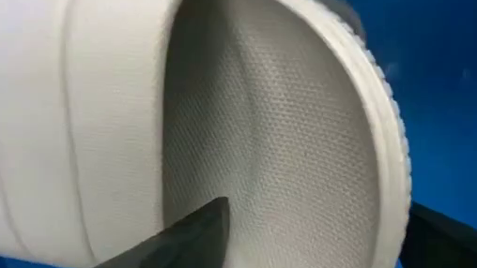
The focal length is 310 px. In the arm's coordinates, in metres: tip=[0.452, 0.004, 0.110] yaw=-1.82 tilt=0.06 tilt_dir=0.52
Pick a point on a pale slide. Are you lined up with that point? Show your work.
Pale slide: at (287, 147)
Where the gripper would land: (305, 208)
Error right in the image: about -0.006 m
Error up in the image: about 0.025 m
Image right, in the arm's axes = (cos(yaw), sin(yaw)) = (cos(-1.82), sin(-1.82)) = (-0.247, -0.969)
Image up, in the arm's axes = (-sin(yaw), cos(yaw)) = (0.969, -0.247)
Move = error right * image right + error up * image up = -0.006 * (-0.247, -0.969) + 0.025 * (0.969, -0.247) = (0.026, 0.000) m
Target = tip + move = (0.452, 0.004) + (0.026, 0.000) = (0.478, 0.004) m
Distance to move = sqrt(0.026^2 + 0.000^2) = 0.026 m
Lined up (within 0.02 m)? 0.026 >= 0.02, so no
